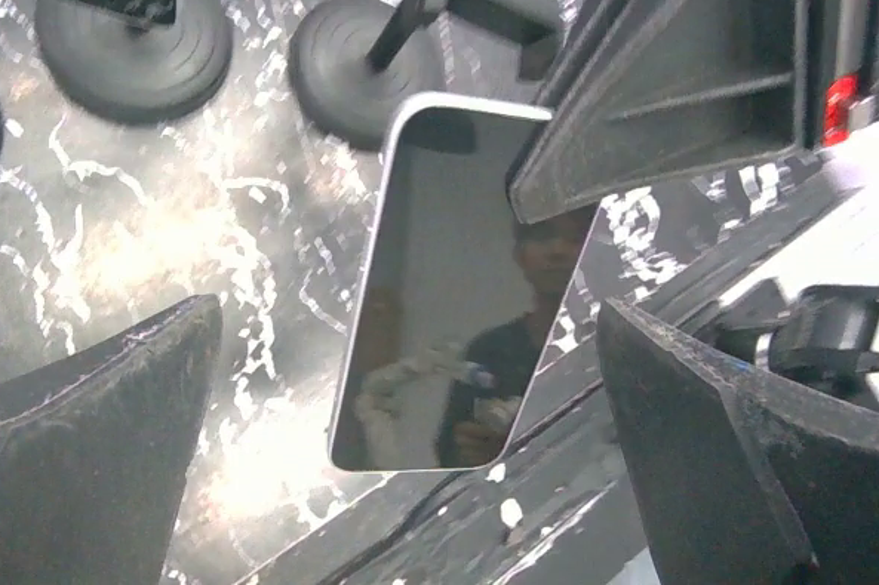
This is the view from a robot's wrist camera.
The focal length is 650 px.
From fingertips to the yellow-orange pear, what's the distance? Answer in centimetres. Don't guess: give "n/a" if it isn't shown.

n/a

